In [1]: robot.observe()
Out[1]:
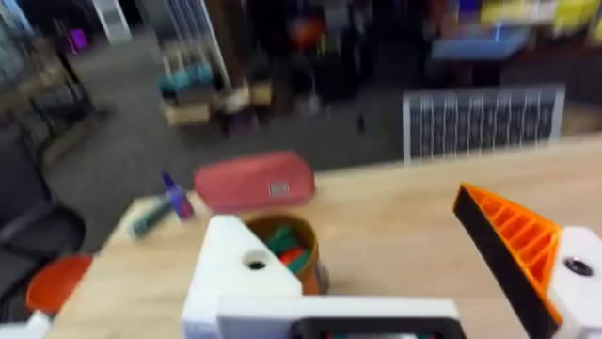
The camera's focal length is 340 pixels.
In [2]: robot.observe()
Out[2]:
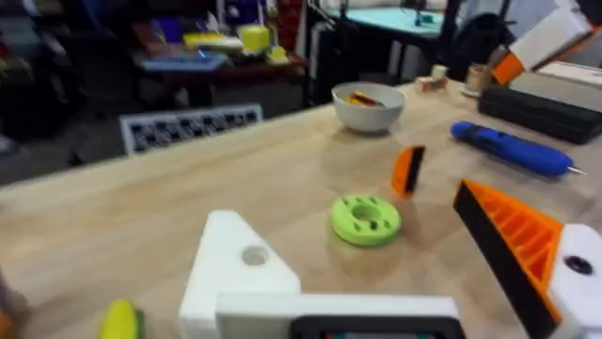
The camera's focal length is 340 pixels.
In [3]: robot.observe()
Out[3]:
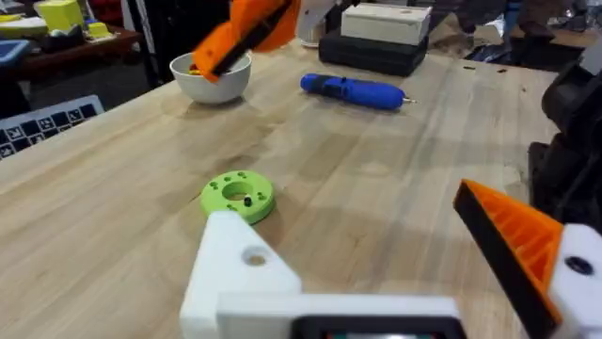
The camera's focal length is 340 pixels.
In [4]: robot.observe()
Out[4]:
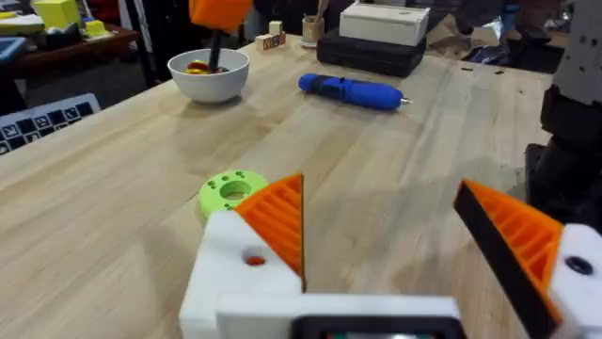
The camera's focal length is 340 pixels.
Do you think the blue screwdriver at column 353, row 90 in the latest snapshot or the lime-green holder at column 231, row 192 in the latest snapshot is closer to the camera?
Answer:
lime-green holder
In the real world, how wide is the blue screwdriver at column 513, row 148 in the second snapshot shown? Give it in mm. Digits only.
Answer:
47
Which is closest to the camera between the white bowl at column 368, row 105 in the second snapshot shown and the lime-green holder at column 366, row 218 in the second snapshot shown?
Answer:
lime-green holder
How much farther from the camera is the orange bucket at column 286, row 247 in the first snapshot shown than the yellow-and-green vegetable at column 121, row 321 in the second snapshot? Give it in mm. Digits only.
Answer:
179
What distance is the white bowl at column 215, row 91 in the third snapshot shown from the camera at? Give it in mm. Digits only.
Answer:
613
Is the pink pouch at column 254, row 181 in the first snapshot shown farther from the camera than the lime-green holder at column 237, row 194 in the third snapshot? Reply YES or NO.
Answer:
YES
